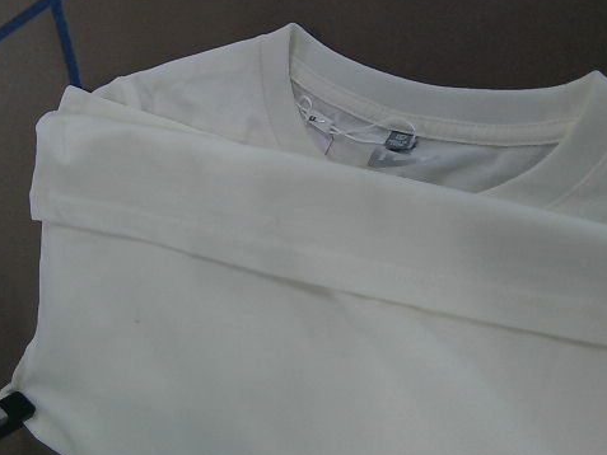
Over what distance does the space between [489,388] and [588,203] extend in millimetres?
100

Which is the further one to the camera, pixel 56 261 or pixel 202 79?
pixel 56 261

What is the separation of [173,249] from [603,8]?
26.9 cm

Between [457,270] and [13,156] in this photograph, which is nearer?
[457,270]

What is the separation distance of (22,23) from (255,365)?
1.030 ft

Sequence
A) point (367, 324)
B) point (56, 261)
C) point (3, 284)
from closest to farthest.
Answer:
point (367, 324) < point (56, 261) < point (3, 284)

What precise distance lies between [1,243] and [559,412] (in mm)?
394

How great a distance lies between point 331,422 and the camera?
32.5 centimetres

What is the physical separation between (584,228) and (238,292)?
18.8 cm

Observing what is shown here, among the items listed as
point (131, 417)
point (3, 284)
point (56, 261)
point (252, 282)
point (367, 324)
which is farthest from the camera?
point (3, 284)

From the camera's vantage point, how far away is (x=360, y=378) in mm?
319

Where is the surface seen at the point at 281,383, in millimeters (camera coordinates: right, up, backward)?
(-12, -88, -338)

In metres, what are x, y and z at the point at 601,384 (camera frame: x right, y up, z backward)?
(0.135, -0.071, -0.278)

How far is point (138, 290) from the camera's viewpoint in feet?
1.25

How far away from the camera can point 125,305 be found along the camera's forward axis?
0.39 m

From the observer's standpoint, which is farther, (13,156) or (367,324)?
(13,156)

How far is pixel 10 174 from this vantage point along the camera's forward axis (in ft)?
1.45

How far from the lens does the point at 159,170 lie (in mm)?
361

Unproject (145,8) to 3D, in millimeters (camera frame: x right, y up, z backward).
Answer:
(-107, 149, -389)

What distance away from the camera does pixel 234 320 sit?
35.2 cm

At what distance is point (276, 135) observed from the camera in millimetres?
348

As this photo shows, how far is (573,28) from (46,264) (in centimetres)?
36.3

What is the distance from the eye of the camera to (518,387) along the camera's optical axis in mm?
292
